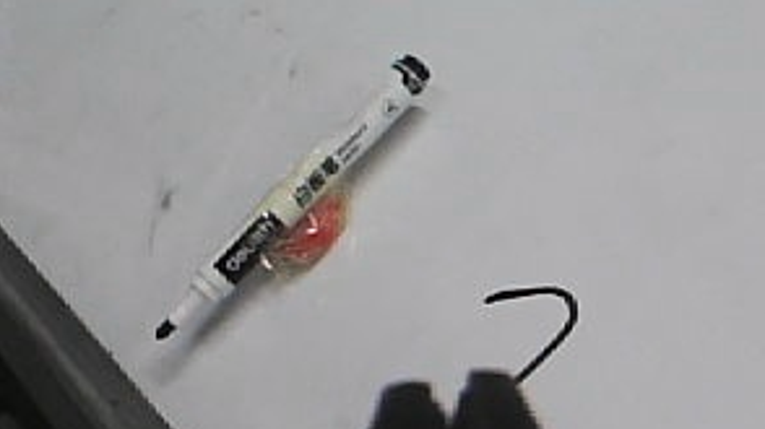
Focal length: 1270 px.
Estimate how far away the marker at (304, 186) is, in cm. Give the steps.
Physical size ≈ 13.5 cm
Opposite edges: (159, 338), (423, 62)
Size in the image = sqrt((423 - 159)^2 + (338 - 62)^2) = 382 px
Distance from the camera = focal length * physical size / size in the image = 1270 * 13.5 / 382 = 44.9 cm
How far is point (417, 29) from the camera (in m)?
0.513
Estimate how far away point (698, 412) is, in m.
0.363
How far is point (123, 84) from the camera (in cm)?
57.6
